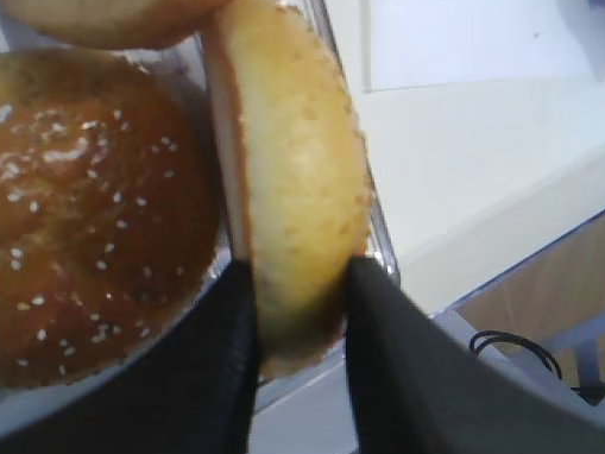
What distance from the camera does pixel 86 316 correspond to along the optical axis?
0.15 metres

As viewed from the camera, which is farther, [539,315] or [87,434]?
[539,315]

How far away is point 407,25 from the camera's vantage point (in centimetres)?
21.6

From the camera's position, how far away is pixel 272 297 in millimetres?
111

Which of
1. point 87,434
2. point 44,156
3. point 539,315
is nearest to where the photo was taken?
point 87,434

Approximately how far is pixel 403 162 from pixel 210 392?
170mm

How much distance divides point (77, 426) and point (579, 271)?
5.775 ft

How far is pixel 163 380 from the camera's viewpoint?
74 millimetres

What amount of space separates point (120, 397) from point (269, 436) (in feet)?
0.55

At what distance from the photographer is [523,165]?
25.7 centimetres

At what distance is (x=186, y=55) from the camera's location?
179 mm

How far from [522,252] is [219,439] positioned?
0.717 ft

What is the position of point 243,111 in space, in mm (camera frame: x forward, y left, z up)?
(110, 11, 22)

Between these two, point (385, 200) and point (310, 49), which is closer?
point (310, 49)

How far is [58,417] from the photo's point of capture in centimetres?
6.5

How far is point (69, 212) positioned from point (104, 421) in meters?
0.09

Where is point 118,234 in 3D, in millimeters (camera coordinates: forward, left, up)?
(148, 47, -2)

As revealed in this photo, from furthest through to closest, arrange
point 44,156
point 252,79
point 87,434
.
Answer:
point 44,156 > point 252,79 > point 87,434

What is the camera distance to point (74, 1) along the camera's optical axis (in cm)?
12.4

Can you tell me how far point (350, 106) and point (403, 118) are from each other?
0.345 feet

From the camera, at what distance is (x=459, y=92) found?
0.766 ft

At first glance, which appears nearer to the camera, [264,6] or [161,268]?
[264,6]

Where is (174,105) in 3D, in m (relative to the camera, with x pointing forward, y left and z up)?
(0.158, 0.035, 0.033)
